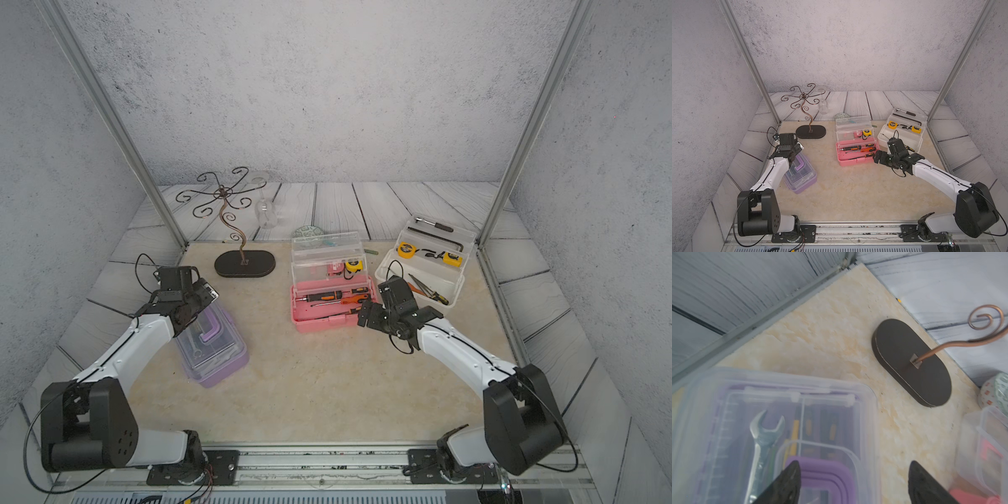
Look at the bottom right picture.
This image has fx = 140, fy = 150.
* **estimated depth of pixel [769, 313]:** 10 inches
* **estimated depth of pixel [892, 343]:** 11 inches
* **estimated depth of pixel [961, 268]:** 10 inches
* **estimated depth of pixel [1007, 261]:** 9 inches
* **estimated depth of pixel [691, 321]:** 8 inches
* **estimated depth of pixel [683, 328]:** 8 inches
